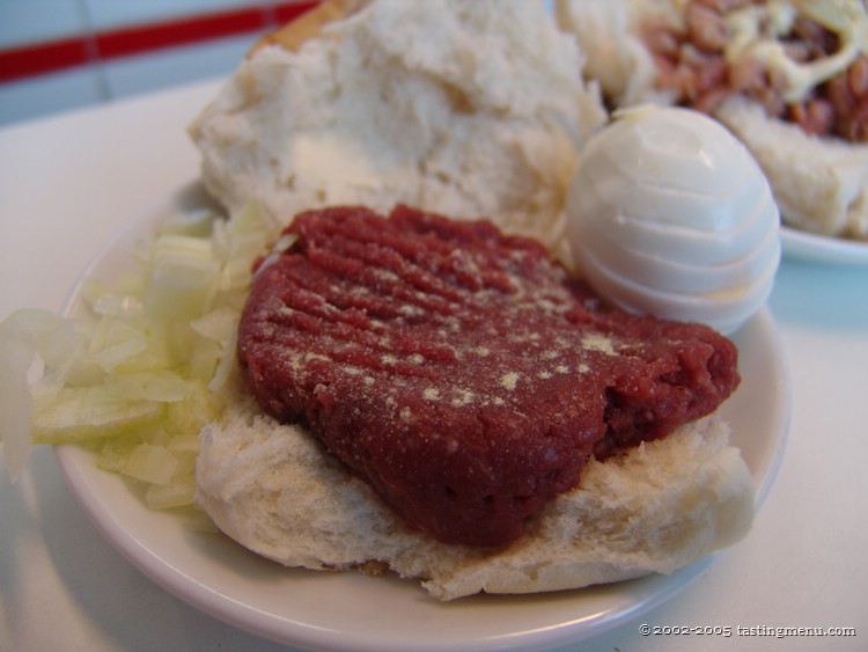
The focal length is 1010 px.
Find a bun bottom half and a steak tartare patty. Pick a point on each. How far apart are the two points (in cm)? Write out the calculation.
Bun bottom half: pixel (553, 548), depth ~ 18.6 cm
Steak tartare patty: pixel (461, 366), depth ~ 20.2 cm
Offset across the image ~ 3.7 cm
Depth offset = 20.2 - 18.6 = 1.6 cm
Distance = sqrt(offset across the image**2 + depth offset**2) = sqrt(3.7**2 + 1.6**2) = 4.0 cm
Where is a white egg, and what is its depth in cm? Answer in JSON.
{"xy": [675, 218], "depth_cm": 22.7}
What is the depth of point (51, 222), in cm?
30.8
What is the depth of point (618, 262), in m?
0.235
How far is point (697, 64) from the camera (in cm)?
31.2
